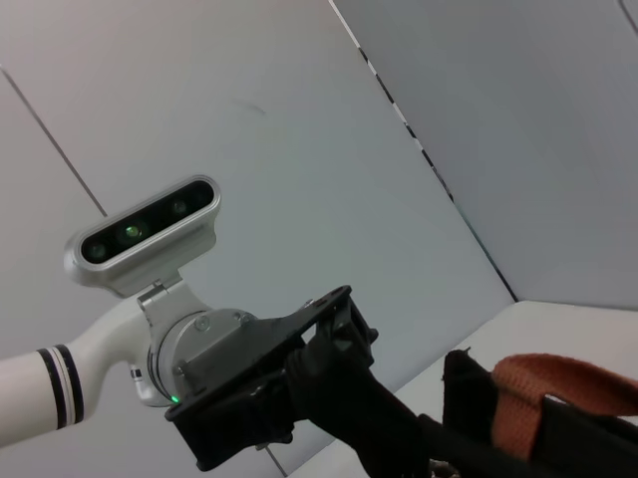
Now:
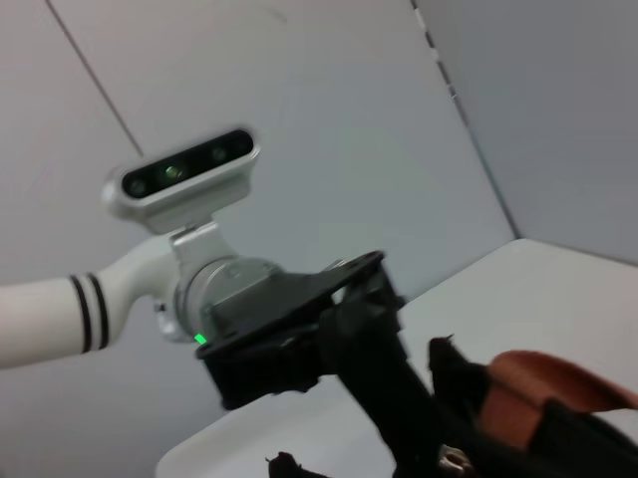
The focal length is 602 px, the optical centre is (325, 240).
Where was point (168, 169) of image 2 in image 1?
[129, 229]
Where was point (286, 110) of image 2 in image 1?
[272, 194]
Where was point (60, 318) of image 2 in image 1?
[32, 394]
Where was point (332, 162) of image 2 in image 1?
[321, 241]
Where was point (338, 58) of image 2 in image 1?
[318, 142]
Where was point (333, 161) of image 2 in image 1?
[322, 240]
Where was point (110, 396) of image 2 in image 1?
out of view
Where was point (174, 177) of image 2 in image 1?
[136, 237]
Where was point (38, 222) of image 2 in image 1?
[32, 324]
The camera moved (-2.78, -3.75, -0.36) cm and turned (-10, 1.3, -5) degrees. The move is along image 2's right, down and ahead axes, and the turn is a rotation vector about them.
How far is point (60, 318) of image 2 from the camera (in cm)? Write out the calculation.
In image 1: (32, 394)
Lens distortion: small
With the camera's turn undone = (32, 394) rotated by (10, -1.3, 5) degrees = (15, 261)
Shift in y = 261 - 318 = -57 px
Pixels from centre = 261 - 240 = 21 px
Depth = (focal length * move down - pixels from centre * move ahead) / shift = (602 * (-3.75) - 21 * (-0.36)) / (-57) = (-2257.5 - (-7.56)) / (-57) = -2249.94 / (-57) = 39.5 cm
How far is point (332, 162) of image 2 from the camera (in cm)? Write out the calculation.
In image 1: (321, 241)
Lens distortion: small
With the camera's turn undone = (321, 241) rotated by (10, -1.3, 5) degrees = (312, 134)
Shift in y = 134 - 162 = -28 px
Pixels from centre = 134 - 240 = -106 px
Depth = (focal length * move down - pixels from centre * move ahead) / shift = (602 * (-3.75) - (-106) * (-0.36)) / (-28) = (-2257.5 - 38.16) / (-28) = -2295.66 / (-28) = 82.0 cm
